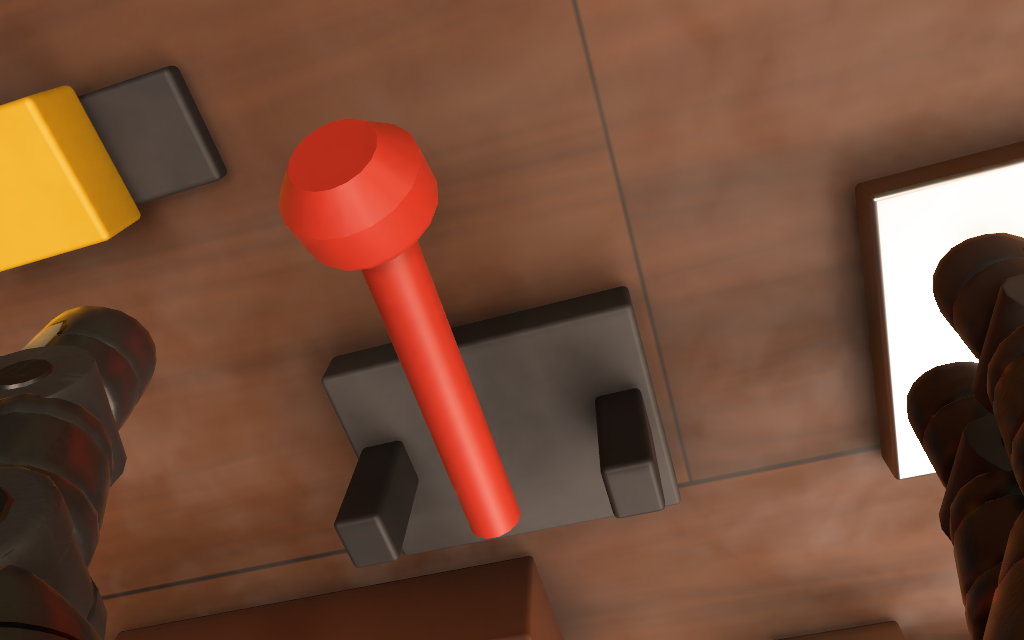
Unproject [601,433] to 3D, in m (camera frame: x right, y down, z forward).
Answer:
(0.028, 0.036, 0.234)

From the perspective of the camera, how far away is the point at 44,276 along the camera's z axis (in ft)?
0.868

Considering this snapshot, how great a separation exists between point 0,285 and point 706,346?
0.828ft

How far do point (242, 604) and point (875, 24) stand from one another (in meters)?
0.332

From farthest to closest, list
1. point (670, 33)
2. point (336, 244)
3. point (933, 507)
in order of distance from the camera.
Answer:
point (933, 507) > point (670, 33) > point (336, 244)

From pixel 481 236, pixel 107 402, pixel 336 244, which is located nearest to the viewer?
pixel 107 402

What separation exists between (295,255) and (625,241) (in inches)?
4.41

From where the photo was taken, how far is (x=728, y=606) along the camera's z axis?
1.047 feet

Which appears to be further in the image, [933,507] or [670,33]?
[933,507]

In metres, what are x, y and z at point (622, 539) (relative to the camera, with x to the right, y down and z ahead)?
(0.045, 0.090, 0.305)

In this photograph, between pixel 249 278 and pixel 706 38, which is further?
pixel 249 278

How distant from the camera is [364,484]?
0.248m

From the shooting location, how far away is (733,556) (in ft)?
1.005

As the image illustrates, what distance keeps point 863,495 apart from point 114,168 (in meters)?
0.290

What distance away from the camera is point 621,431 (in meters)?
0.232

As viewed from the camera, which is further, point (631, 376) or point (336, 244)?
point (631, 376)

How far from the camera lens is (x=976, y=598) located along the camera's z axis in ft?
0.291

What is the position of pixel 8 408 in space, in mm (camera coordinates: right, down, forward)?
(-65, 11, 97)

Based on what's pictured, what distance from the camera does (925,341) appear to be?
0.241 m

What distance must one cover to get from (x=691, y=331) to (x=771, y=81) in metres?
0.086

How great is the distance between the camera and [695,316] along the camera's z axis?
0.846ft

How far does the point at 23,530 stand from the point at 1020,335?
0.374ft

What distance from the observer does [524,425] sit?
26.2 cm
